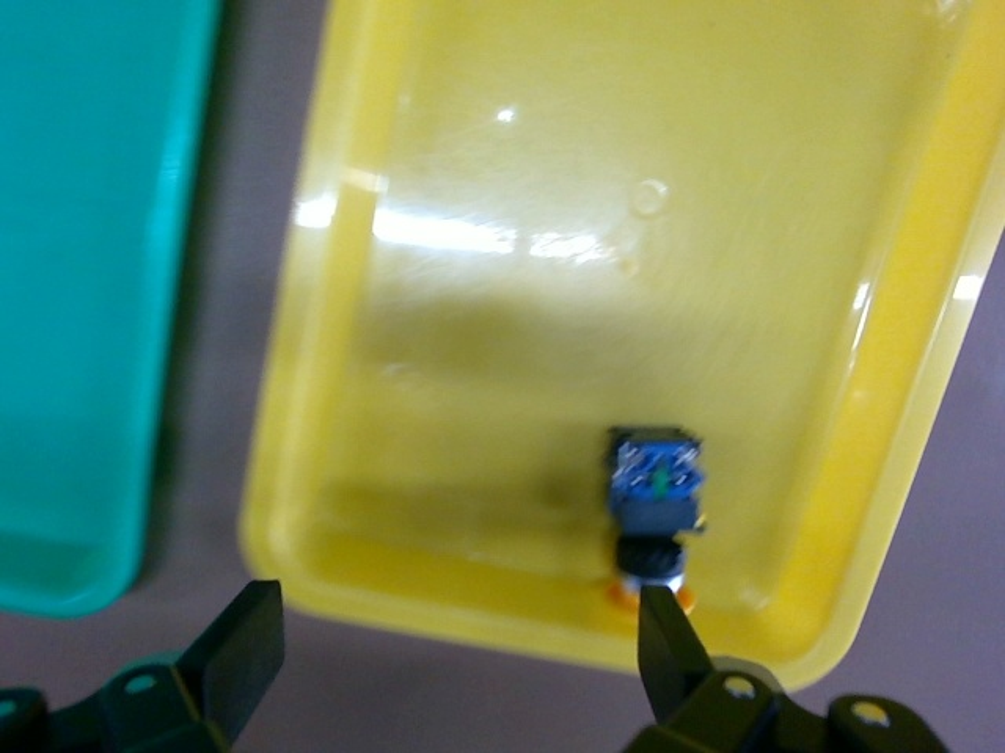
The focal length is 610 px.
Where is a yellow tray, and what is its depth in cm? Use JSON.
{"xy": [581, 218], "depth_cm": 25.3}
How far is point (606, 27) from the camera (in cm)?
24.1
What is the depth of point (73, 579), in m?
0.252
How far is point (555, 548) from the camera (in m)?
0.277
